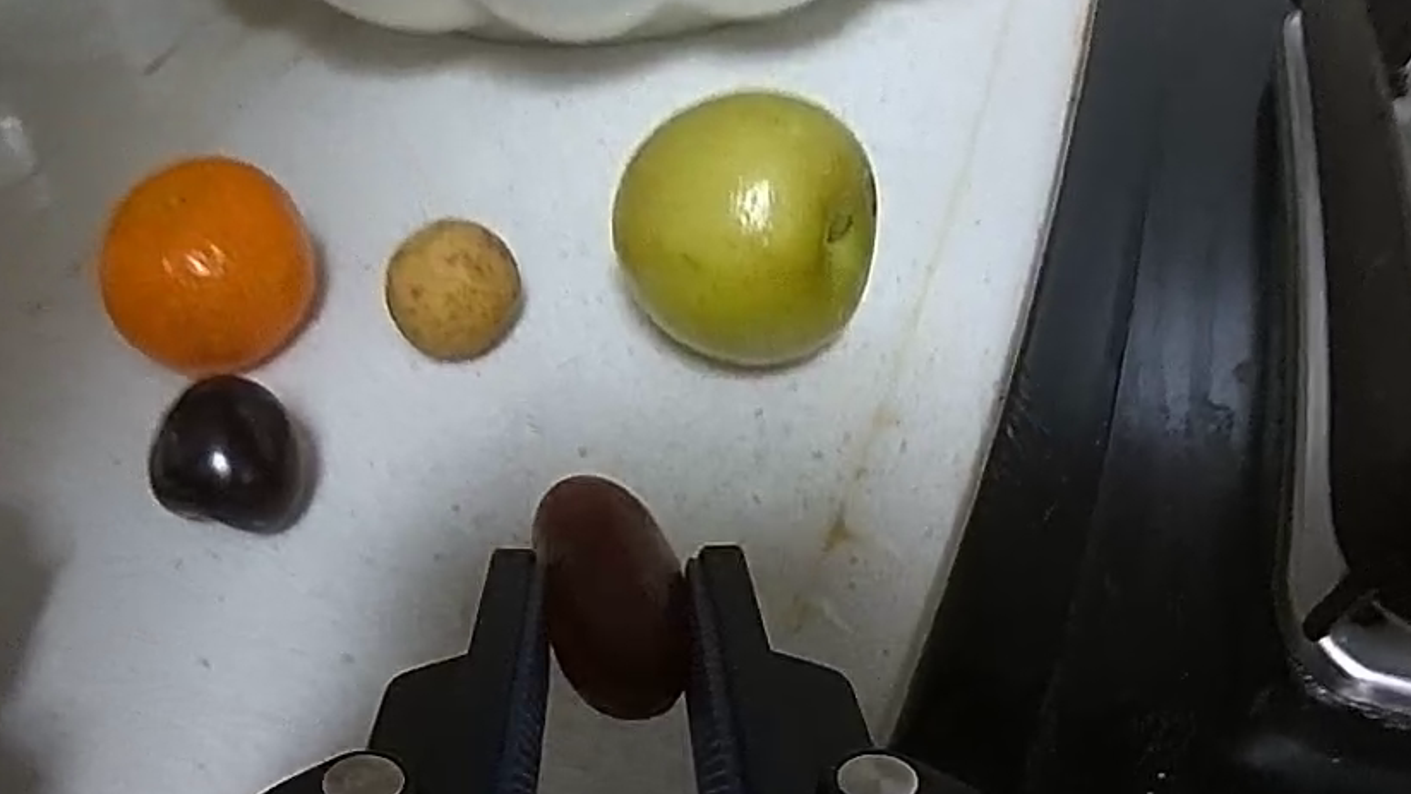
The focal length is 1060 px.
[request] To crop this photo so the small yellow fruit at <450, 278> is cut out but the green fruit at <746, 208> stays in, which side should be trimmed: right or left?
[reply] Left.
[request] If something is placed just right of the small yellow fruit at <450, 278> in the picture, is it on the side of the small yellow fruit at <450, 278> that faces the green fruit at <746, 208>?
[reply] Yes.
